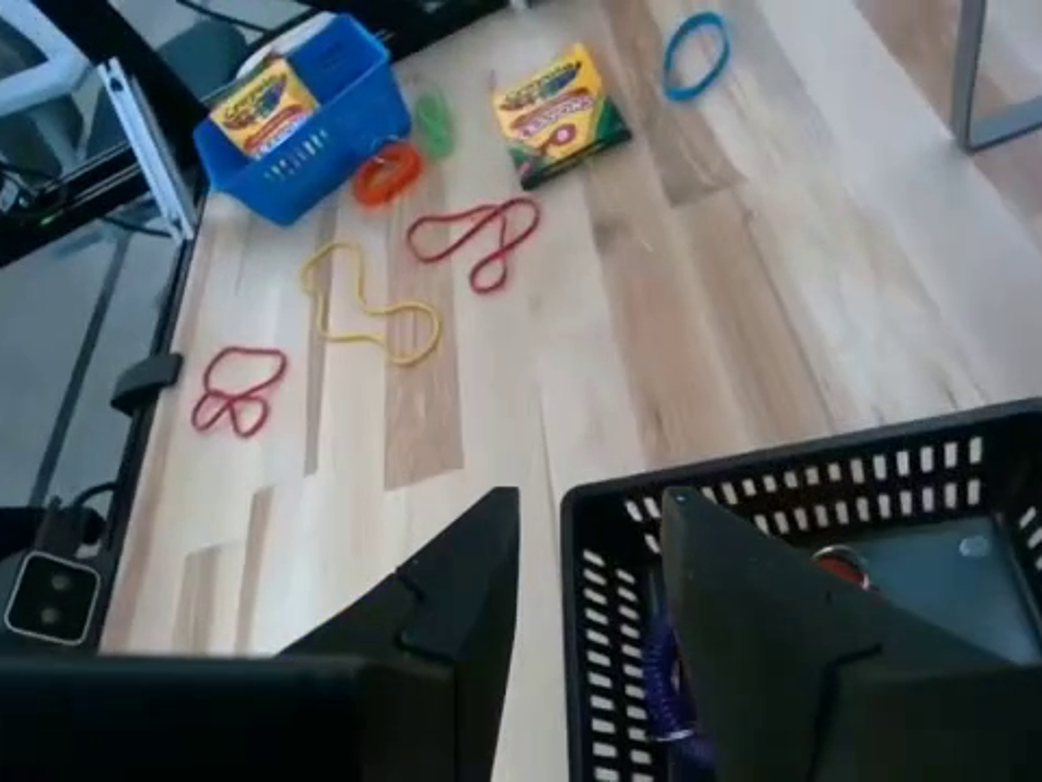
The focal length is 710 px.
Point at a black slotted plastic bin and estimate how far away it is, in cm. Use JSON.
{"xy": [988, 468], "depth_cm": 22.0}
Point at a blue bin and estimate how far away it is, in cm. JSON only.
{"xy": [278, 183], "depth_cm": 49.8}
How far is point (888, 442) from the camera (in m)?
0.217
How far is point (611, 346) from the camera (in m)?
0.347
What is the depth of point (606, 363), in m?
0.343
